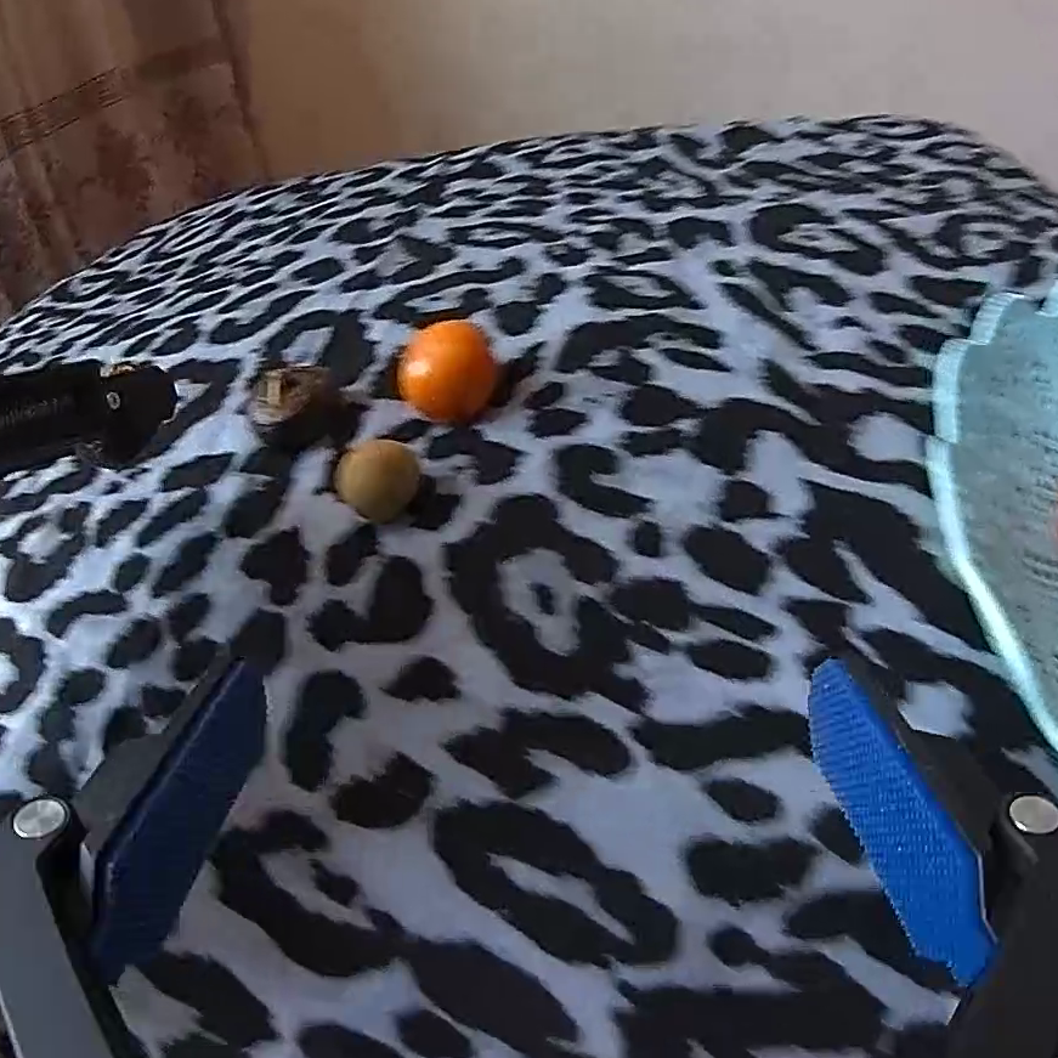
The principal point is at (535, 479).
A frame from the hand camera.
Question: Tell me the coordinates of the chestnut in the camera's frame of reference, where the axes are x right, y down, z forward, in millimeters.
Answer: -93, -25, 286

